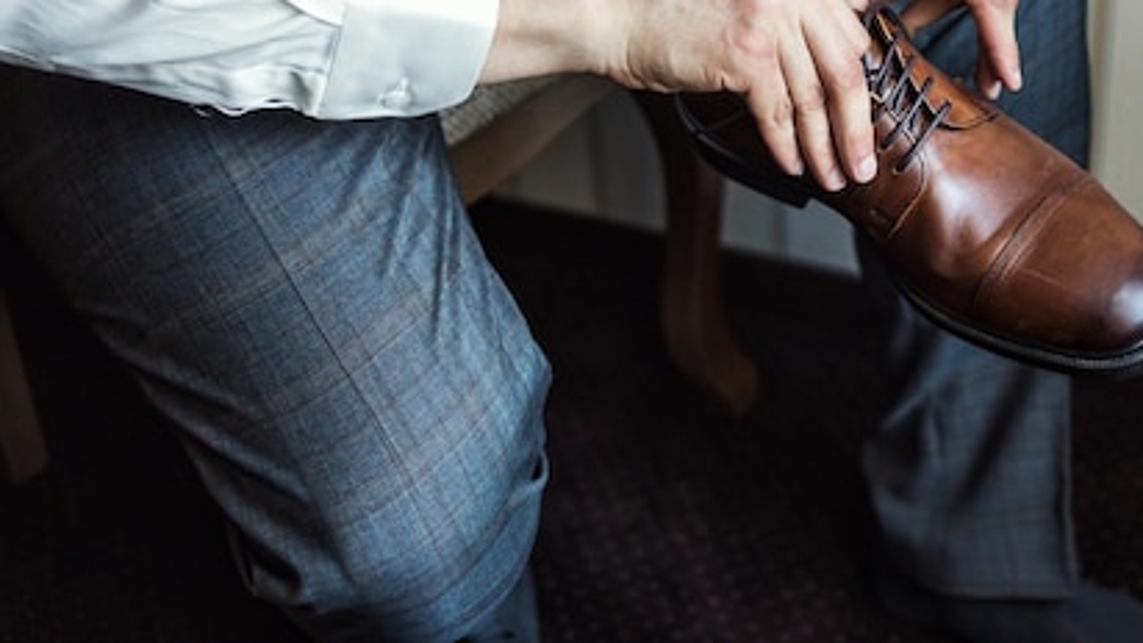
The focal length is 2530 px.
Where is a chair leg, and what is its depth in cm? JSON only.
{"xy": [694, 267], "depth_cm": 170.9}
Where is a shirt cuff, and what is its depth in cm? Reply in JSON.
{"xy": [411, 23], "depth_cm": 117.6}
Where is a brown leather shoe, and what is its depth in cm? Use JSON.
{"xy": [977, 220], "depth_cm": 125.9}
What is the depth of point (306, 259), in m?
1.214
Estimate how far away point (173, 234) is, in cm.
121.1
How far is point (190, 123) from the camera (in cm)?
122.5
